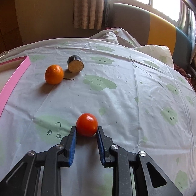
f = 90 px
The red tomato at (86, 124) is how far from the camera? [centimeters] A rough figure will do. 11 centimeters.
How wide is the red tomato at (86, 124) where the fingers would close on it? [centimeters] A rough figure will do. Around 3 centimeters across.
